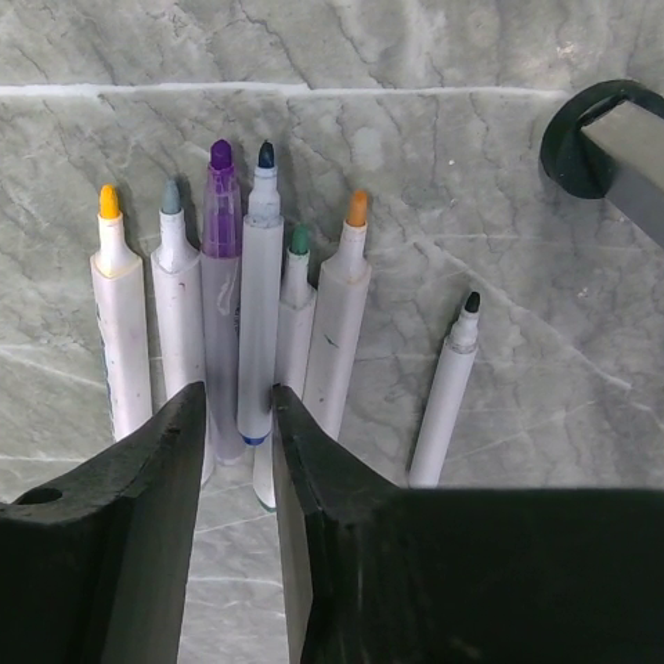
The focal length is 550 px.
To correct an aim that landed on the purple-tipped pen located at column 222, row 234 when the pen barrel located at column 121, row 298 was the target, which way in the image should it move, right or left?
left
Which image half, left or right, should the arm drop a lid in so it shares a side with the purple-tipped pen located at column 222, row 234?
left
